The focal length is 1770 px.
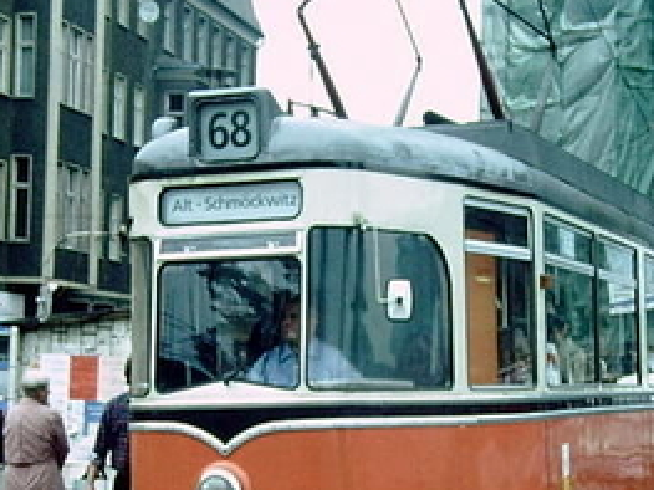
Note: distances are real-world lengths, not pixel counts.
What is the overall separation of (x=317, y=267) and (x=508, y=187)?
5.69 ft

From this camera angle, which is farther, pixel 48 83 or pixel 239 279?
pixel 48 83

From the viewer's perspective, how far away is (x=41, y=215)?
50.3 metres

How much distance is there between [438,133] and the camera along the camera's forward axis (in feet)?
36.3

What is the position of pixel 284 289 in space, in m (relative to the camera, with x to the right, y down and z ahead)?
(-0.23, 0.24, 9.63)

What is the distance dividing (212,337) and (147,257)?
0.67 meters

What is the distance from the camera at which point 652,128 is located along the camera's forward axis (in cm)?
4258

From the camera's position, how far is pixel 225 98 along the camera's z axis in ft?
32.7

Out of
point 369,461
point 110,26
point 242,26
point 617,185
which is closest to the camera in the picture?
point 369,461

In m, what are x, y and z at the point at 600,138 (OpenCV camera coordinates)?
(6.41, -2.50, 41.57)

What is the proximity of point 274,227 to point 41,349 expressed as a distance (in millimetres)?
11937

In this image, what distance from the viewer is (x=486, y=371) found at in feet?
33.8

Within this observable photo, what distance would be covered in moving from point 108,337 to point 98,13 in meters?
34.9

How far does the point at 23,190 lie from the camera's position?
50.3 meters

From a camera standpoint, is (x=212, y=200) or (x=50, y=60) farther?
(x=50, y=60)

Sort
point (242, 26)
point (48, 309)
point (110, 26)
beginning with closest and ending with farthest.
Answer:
point (48, 309) < point (110, 26) < point (242, 26)

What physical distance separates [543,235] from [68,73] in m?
42.4

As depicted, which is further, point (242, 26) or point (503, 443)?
point (242, 26)

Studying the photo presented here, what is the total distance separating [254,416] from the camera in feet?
31.2

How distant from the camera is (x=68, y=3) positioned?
2050 inches

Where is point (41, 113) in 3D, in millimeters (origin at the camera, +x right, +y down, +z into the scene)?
(-8160, -3746, 50770)

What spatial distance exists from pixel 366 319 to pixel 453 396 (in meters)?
0.73

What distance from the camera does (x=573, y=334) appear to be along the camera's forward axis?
1193cm
